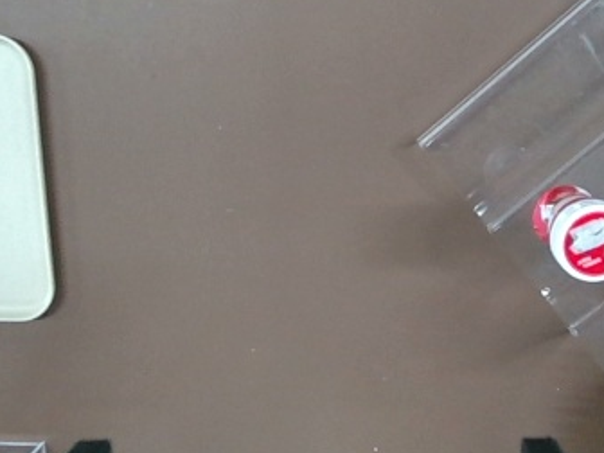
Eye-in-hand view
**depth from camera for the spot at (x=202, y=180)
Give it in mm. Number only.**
621

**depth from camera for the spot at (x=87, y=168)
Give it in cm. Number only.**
63.2

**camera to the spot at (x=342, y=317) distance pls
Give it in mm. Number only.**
636

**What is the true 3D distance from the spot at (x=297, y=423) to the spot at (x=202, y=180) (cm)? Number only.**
24.0

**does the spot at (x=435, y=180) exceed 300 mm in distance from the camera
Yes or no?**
Yes.

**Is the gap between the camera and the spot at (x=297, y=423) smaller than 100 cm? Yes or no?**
Yes.

